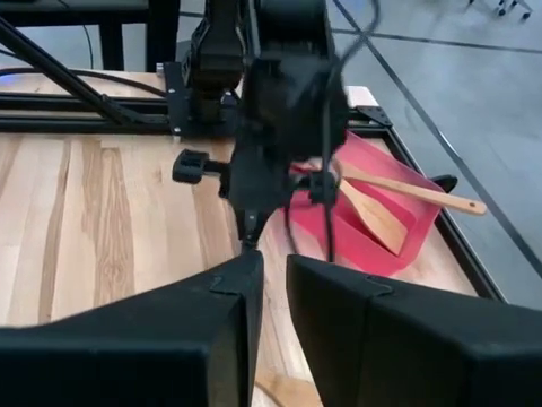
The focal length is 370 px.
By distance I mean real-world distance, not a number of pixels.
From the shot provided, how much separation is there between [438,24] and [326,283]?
4502 millimetres

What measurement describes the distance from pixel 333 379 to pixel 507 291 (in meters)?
2.049

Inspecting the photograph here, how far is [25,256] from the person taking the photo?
1.396 ft

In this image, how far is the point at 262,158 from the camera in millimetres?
357

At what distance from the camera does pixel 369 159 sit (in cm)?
64.8

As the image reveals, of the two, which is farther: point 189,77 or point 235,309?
point 189,77

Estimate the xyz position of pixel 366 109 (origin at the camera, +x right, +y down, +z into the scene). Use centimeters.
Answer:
(19.8, -19.7, 78.4)

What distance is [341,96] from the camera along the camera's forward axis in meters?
0.296

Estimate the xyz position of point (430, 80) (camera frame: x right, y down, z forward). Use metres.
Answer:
(1.258, -0.970, 2.995)

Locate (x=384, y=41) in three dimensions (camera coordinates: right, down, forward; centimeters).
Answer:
(98.7, -141.9, 328.8)

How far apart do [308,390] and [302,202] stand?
24.3 cm

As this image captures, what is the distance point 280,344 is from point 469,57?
3822 millimetres

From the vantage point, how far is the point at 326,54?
334 mm

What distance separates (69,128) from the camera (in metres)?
0.561

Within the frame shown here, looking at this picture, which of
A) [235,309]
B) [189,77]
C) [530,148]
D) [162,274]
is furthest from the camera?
[530,148]

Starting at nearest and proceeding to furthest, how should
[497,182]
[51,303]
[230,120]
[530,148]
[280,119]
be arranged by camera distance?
[280,119]
[51,303]
[230,120]
[497,182]
[530,148]

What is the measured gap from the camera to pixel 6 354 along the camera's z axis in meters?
0.036

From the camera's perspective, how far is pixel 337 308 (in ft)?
0.248

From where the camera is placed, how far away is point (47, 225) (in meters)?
0.458

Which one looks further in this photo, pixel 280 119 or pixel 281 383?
pixel 281 383

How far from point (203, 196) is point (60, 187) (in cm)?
20.4

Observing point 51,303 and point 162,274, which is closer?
point 51,303

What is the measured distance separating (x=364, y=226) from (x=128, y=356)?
57.7cm
